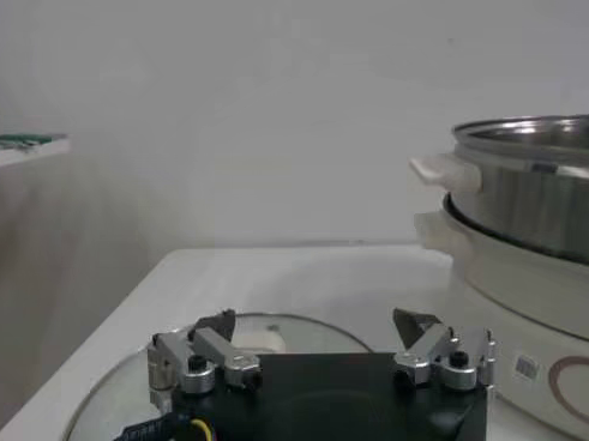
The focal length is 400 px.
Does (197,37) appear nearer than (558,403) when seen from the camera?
No

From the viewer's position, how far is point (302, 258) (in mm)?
638

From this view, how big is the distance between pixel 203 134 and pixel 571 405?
57.2cm

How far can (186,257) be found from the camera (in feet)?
2.18

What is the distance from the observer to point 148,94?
62.8 centimetres

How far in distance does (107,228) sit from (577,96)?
0.80m

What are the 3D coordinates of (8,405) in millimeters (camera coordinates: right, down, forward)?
(-642, 416, 874)

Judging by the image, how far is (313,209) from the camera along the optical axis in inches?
26.41

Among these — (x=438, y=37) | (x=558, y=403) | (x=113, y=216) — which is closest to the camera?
(x=558, y=403)

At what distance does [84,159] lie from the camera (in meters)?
0.67

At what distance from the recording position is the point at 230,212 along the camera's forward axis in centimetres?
68.4

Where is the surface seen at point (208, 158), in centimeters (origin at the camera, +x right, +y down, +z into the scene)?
(-14.3, -10.2, 65.6)

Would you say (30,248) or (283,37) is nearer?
(283,37)

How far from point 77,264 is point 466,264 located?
691 mm

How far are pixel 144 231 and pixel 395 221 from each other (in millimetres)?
443

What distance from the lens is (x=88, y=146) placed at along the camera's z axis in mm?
664

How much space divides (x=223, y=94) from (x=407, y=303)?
414 millimetres

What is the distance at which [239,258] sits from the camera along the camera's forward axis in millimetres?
650

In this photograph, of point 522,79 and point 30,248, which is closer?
point 522,79

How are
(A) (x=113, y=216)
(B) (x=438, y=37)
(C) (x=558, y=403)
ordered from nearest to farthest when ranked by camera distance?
(C) (x=558, y=403) → (B) (x=438, y=37) → (A) (x=113, y=216)

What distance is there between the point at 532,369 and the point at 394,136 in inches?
16.21

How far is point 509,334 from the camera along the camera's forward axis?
299mm

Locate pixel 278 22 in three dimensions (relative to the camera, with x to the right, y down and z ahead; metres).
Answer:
(-0.023, -0.291, 0.578)
